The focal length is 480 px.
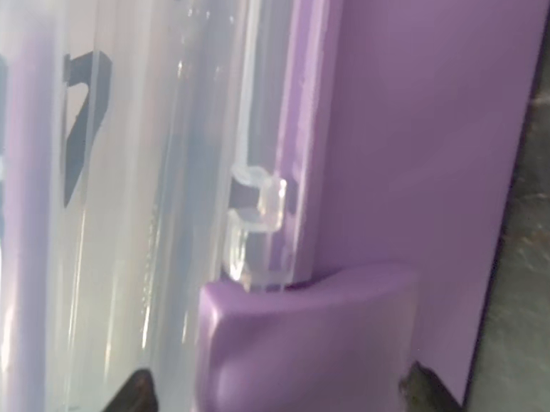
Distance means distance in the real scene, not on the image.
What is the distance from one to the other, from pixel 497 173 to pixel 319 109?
61 mm

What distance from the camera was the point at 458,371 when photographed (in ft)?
0.469

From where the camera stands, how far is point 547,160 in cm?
11.9

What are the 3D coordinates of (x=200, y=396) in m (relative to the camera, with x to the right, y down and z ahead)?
(-0.014, 0.032, 0.095)

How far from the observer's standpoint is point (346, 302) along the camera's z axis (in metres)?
0.097

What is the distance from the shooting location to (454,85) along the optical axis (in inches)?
4.19

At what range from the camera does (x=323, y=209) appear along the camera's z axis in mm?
100

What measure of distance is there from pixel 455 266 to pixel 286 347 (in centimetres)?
5.6

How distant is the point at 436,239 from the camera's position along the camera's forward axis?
119 millimetres

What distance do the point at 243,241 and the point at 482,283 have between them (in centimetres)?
7.6

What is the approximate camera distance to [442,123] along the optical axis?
0.109 meters

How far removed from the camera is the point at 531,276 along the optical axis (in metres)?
0.127

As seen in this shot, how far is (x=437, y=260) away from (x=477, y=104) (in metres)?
0.037

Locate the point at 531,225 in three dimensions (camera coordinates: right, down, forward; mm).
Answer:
(66, 4, 125)

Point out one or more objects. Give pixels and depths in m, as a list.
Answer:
- purple latch (293, 327): 0.093 m
